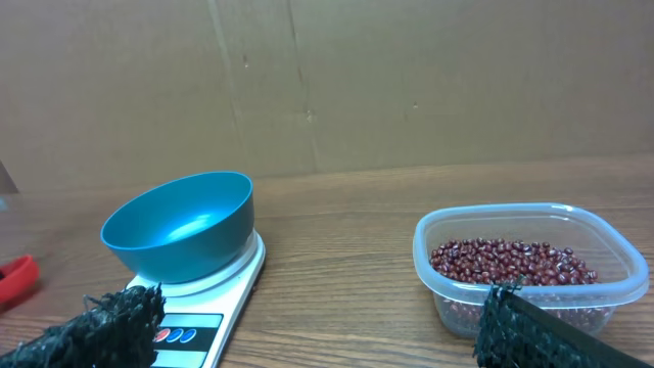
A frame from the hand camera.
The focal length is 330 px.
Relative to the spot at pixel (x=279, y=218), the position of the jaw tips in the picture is lower.
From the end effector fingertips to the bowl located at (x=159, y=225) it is 39.7 centimeters.
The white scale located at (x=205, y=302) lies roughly 28.8 centimeters from the fingertips.
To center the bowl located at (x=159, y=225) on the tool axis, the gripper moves 21.6 centimeters to the left and 15.8 centimeters down.
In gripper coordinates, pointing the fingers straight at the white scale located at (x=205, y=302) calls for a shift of 12.3 centimeters to the left and 18.2 centimeters down.
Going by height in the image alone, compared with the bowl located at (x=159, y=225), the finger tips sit lower.
